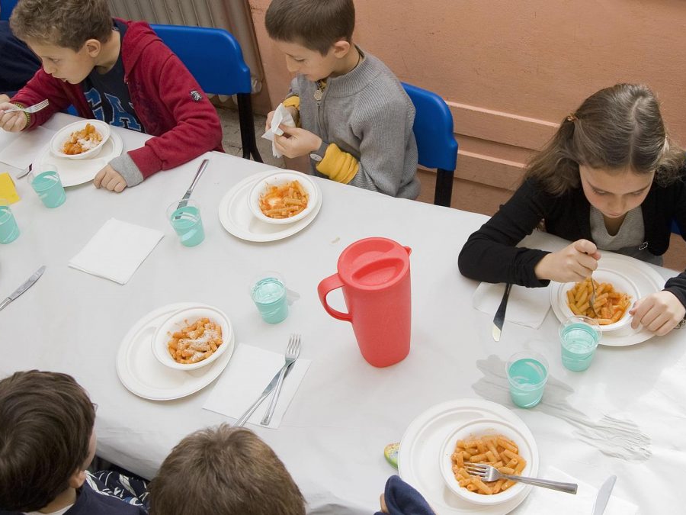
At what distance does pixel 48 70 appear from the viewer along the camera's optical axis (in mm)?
2049

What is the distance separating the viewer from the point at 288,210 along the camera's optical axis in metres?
1.70

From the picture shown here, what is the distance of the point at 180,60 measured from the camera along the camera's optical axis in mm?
2131

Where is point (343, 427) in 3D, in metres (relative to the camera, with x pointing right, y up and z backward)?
(0.00, -0.35, -1.22)

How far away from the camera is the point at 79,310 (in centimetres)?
155

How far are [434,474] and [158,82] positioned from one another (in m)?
1.63

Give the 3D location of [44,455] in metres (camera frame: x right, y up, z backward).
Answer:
(-0.54, -0.36, -1.08)

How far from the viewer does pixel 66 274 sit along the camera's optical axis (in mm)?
1647

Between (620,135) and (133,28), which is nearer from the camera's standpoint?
(620,135)

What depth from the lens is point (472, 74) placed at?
2.50 metres

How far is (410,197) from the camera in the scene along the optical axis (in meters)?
2.03

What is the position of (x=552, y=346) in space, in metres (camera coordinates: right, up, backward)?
(0.46, -0.19, -1.29)

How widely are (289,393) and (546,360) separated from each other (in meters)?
0.55

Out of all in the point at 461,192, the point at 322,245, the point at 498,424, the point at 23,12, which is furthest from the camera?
the point at 461,192

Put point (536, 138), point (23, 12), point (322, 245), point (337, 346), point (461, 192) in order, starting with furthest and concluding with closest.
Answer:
point (461, 192), point (536, 138), point (23, 12), point (322, 245), point (337, 346)

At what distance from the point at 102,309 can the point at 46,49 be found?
1.00 metres

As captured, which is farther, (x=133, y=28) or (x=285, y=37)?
(x=133, y=28)

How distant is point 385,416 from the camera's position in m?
1.22

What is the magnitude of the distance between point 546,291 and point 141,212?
118 cm

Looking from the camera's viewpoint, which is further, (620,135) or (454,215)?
(454,215)

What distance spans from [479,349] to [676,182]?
65 centimetres

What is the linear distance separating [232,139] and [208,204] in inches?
82.3

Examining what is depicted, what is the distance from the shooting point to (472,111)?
8.53 ft
